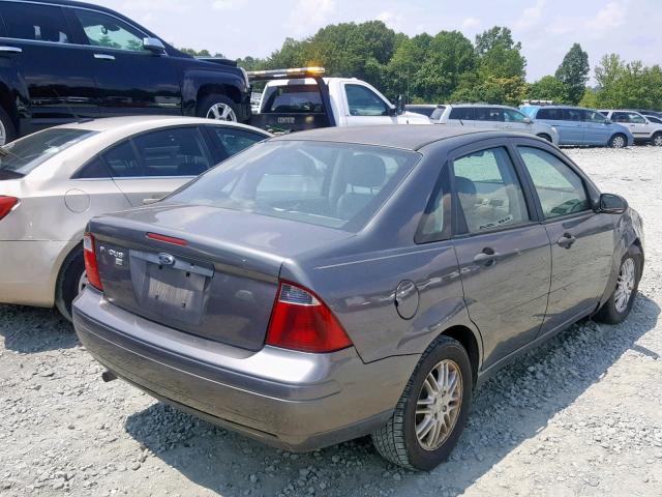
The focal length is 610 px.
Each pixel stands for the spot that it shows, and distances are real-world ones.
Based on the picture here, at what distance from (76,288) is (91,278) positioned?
49.5 inches

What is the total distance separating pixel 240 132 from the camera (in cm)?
559

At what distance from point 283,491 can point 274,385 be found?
759 millimetres

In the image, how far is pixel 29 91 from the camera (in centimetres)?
661

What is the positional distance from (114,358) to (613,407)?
9.49 ft

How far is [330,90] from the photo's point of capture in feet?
35.3

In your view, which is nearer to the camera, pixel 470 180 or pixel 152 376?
pixel 152 376

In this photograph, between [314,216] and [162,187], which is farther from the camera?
[162,187]

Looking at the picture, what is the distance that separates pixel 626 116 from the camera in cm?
3006

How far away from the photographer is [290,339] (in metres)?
2.39

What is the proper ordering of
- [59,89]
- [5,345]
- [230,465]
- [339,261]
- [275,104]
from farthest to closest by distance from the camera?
[275,104] → [59,89] → [5,345] → [230,465] → [339,261]

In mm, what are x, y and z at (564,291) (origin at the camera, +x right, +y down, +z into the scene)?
(1514, 279, 3977)

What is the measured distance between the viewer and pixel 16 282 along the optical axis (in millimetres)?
4078

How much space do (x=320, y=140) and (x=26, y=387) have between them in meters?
2.33

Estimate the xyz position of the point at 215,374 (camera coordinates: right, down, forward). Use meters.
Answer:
(-0.46, 0.51, 2.47)

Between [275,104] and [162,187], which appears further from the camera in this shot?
[275,104]

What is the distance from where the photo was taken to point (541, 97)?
66688mm

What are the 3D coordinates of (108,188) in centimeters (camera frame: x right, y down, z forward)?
(-164, -44, 450)

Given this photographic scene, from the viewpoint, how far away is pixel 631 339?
4.80 metres

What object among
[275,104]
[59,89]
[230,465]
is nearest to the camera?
[230,465]

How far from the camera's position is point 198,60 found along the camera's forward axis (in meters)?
8.20

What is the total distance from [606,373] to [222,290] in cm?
295

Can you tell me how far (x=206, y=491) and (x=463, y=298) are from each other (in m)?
1.51
